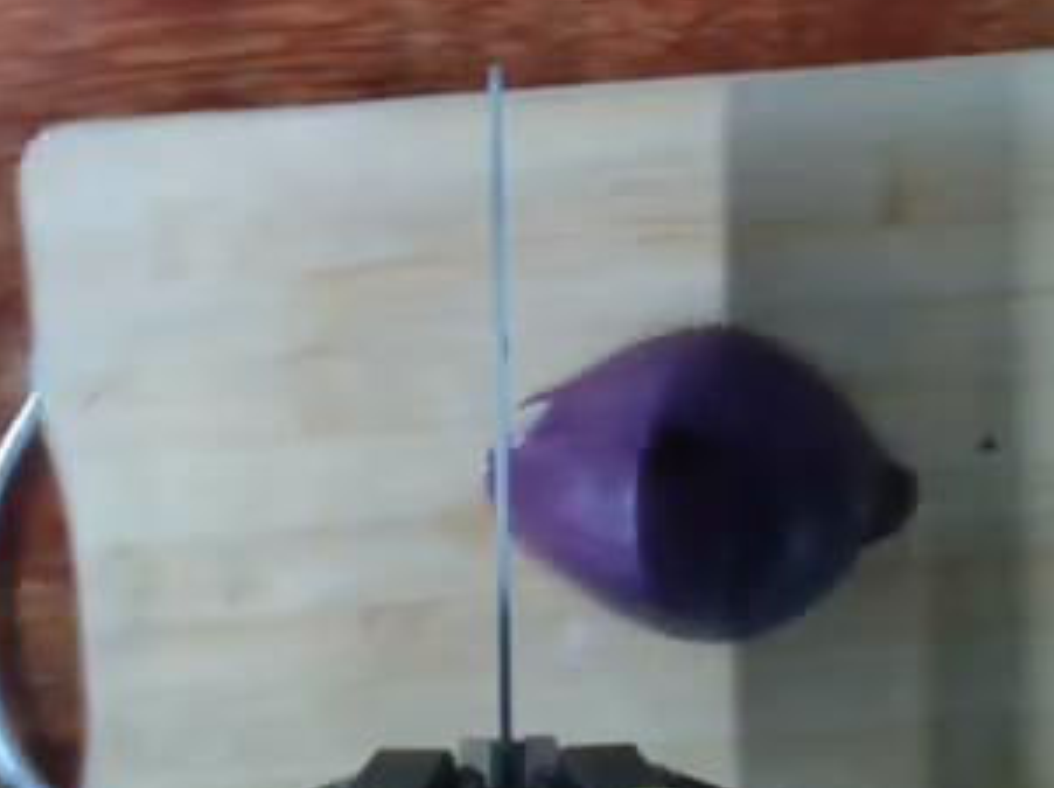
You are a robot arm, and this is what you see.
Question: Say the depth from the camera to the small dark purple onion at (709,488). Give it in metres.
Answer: 0.347 m

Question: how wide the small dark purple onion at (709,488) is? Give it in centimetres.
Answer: 7.3 cm

